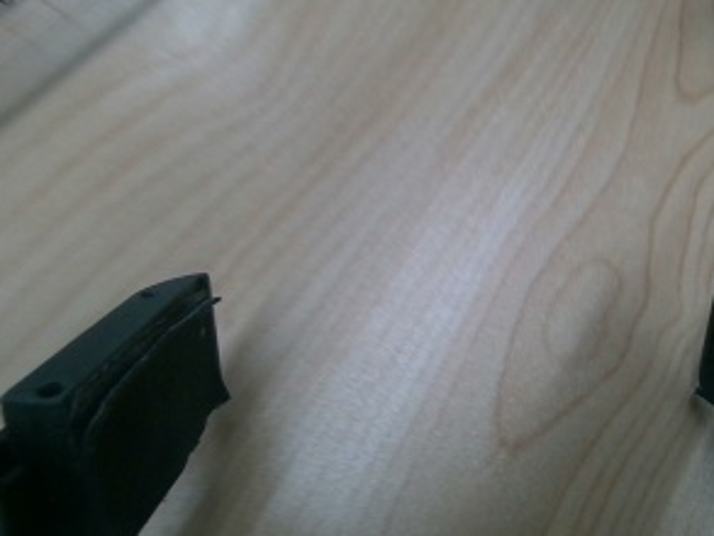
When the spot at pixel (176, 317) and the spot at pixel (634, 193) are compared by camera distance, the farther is the spot at pixel (634, 193).
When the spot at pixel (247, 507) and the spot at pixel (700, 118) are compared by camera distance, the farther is the spot at pixel (700, 118).
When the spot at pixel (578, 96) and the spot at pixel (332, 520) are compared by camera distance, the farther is the spot at pixel (578, 96).
